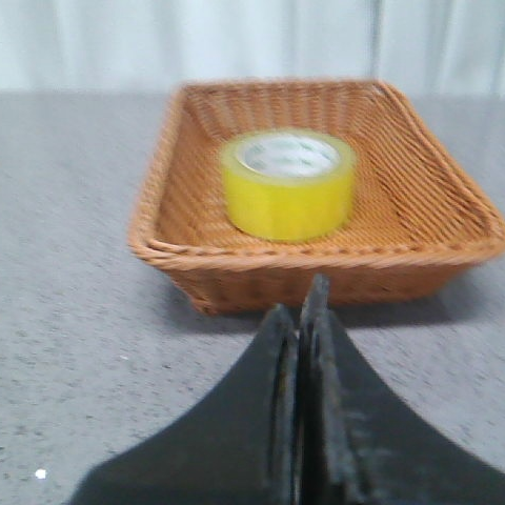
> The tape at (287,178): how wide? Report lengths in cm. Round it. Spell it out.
ten centimetres
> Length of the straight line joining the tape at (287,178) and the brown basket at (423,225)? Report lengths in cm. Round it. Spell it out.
twelve centimetres
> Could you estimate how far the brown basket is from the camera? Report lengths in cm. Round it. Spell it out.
forty-one centimetres
